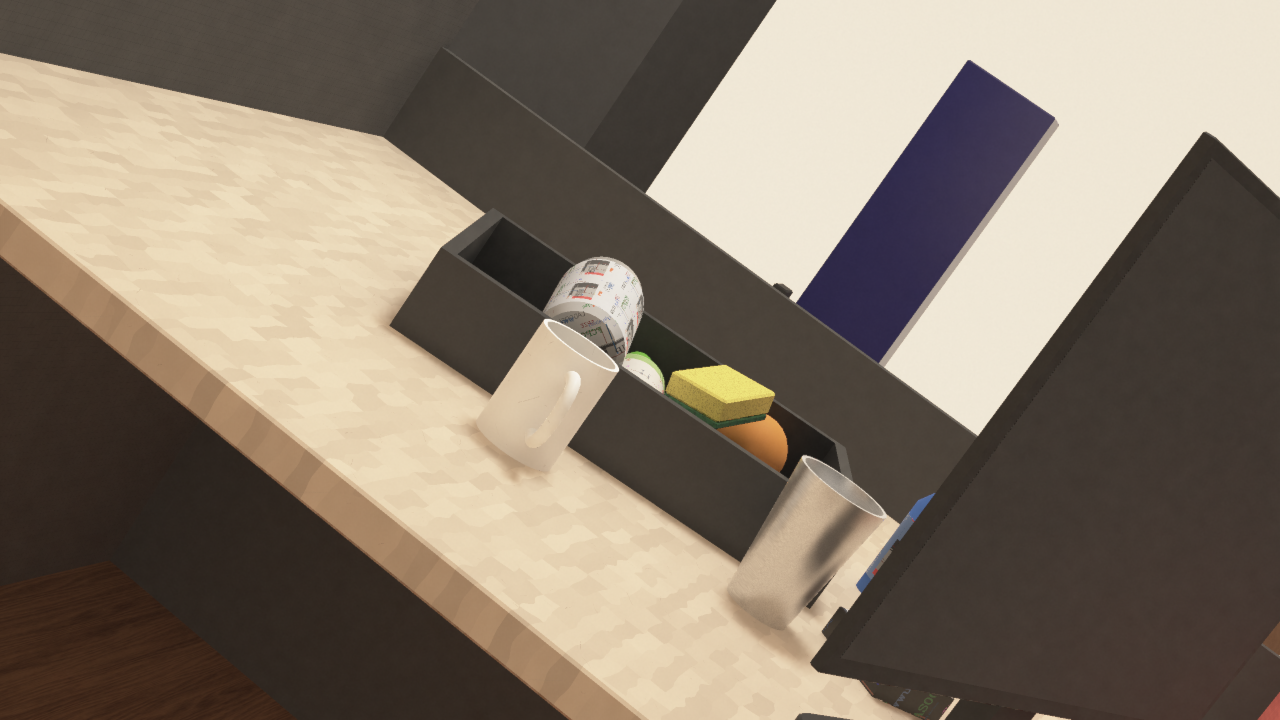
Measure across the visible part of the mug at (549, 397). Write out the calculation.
Real size ≈ 6.4 cm
Edges: (510, 370), (583, 421)
Size in the image = √((583 − 510)² + (421 − 370)²) = 89 px
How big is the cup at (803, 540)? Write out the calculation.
Real size ≈ 12.9 cm
Edges: (749, 613), (849, 480)
Size in the image = √((849 − 749)² + (613 − 480)²) = 166 px
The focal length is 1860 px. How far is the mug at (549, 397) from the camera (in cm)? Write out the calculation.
Distance from the camera = focal length × real size ÷ size in the image = 1860 × 6.4 ÷ 89 = 133.8 cm
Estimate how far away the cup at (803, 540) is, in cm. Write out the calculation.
Distance from the camera = focal length × real size ÷ size in the image = 1860 × 12.9 ÷ 166 = 144.5 cm
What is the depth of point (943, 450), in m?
1.999
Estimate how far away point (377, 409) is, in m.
1.249
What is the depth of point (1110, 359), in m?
0.989
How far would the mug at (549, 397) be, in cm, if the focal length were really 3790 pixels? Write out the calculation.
Distance from the camera = focal length × real size ÷ size in the image = 3790 × 6.4 ÷ 89 = 272.5 cm
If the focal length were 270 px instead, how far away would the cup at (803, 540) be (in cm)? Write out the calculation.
Distance from the camera = focal length × real size ÷ size in the image = 270 × 12.9 ÷ 166 = 21.0 cm
